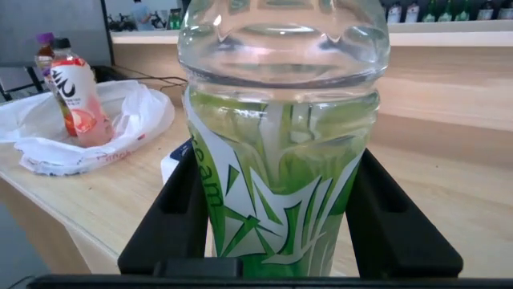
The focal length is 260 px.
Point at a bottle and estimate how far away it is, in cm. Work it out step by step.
Position in the image: (285, 160)
Opposite edges: (192, 138), (366, 138)
Apparent span = 366 - 192 = 174 px
Physical span ≈ 5.5 cm
Distance from the camera = focal length * physical span / apparent span = 260 * 5.5 / 174 = 8.2 cm
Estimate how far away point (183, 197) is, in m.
0.09
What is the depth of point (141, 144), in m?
0.51
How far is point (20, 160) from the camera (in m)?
0.49
